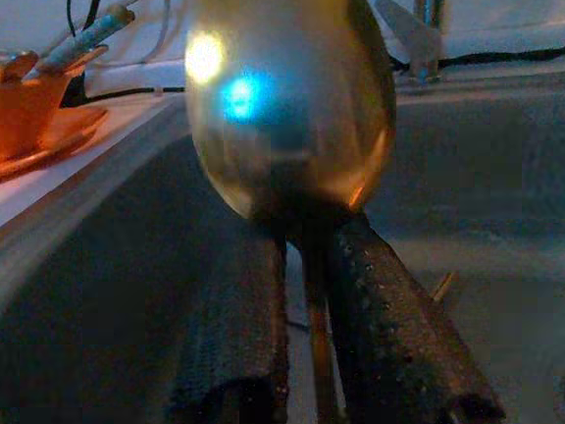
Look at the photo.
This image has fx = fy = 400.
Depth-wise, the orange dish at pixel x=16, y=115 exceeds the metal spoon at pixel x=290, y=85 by 0.21 metres.
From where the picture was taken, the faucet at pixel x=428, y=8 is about 0.37 metres away.
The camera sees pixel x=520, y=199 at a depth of 0.38 metres.
